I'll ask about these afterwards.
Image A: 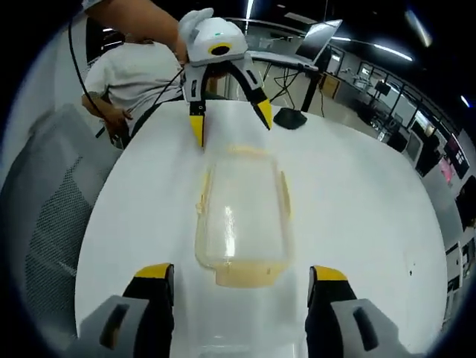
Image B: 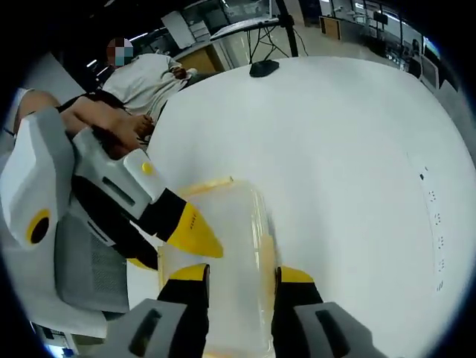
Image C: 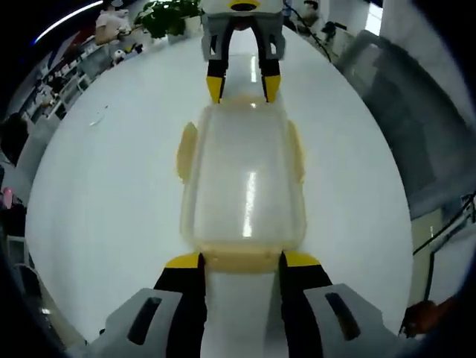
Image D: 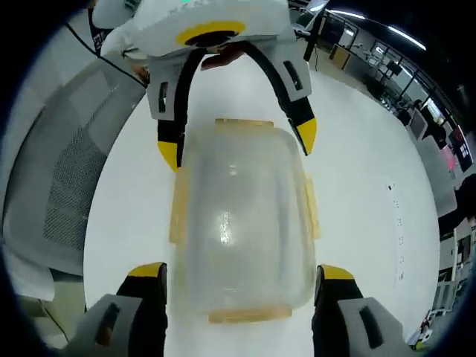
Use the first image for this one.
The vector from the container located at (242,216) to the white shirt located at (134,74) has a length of 31.6 inches.
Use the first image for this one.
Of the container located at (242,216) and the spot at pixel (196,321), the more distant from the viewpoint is the container located at (242,216).
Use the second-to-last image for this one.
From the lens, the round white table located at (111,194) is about 5.9 inches away.
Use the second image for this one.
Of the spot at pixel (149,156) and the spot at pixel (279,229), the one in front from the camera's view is the spot at pixel (279,229).
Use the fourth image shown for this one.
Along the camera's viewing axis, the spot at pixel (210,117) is 9.9 inches out.
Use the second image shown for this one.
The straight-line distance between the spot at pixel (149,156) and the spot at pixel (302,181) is 14.1 inches.
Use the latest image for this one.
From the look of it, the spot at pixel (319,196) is 8.2 inches from the camera.
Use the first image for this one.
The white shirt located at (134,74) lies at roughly 18.1 inches from the camera.
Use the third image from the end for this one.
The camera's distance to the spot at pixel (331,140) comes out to 8.4 inches.
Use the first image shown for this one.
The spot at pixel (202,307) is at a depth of 4.9 inches.
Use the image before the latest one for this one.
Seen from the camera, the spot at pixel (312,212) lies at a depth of 5.4 inches.
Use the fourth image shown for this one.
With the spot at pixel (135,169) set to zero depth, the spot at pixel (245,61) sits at 7.0 inches.
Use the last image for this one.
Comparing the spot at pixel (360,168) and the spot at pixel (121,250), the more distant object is the spot at pixel (360,168).
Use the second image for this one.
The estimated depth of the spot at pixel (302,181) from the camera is 8.0 inches.
